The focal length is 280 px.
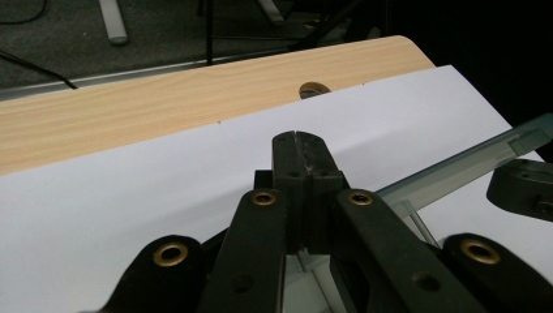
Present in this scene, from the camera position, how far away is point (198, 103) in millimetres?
337

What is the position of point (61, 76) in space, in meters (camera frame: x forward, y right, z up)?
(1.021, -0.777, 0.291)

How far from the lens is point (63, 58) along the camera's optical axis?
106.3cm

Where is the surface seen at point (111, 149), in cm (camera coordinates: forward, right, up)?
(26.5, -15.4, 0.6)

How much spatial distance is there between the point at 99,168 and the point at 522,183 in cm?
30.2

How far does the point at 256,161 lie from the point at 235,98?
0.103 m

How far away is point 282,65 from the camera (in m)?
0.399

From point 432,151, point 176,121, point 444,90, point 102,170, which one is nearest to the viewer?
point 102,170

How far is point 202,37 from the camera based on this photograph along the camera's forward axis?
1.276 meters

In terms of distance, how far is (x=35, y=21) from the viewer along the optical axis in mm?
1114

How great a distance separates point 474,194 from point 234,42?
1.216 m

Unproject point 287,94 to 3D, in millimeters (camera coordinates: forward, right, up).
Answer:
(375, 17, 81)

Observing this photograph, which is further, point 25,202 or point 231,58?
point 231,58

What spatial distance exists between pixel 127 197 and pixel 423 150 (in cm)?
33.0

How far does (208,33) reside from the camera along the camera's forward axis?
3.287 ft

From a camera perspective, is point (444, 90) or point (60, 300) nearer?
point (60, 300)

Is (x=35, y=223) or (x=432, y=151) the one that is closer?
(x=35, y=223)

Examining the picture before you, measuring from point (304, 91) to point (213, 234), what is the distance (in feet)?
0.766

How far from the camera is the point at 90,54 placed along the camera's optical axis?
3.607 feet

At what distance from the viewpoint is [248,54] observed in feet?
4.254

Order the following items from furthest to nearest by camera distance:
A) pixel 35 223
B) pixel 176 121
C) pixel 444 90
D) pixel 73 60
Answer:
pixel 73 60, pixel 444 90, pixel 176 121, pixel 35 223

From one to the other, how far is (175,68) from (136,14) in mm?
357

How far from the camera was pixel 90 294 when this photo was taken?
0.680ft
